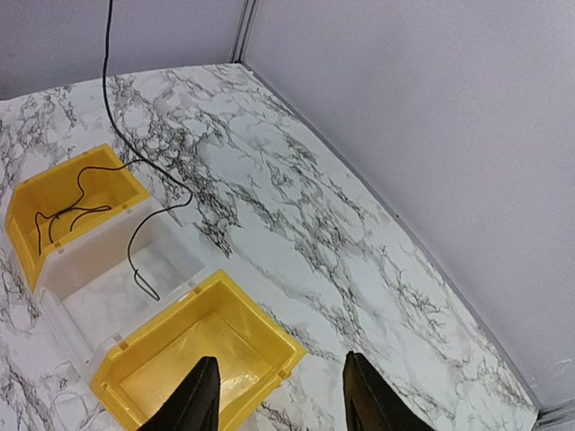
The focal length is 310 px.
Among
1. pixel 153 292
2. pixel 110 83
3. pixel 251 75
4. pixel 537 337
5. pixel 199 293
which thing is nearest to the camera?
pixel 199 293

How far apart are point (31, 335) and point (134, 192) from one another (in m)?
0.215

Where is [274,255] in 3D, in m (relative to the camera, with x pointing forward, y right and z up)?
(0.431, -0.008, -0.059)

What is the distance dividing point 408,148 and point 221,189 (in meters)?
0.339

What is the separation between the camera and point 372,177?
24.02 inches

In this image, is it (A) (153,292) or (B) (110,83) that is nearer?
(A) (153,292)

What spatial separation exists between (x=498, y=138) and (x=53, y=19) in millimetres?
904

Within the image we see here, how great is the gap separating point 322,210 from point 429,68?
30.7 cm

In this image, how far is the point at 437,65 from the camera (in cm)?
42.8

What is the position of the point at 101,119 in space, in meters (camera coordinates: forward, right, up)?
(0.510, -0.342, 0.179)

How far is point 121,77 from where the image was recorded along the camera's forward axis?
2.040ft

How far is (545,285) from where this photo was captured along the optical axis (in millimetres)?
363

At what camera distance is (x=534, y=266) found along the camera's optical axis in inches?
14.85

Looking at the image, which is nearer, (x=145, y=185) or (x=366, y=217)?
(x=145, y=185)

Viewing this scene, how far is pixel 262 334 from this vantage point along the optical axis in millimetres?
294

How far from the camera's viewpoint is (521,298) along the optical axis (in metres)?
0.403

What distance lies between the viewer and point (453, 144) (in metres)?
0.451
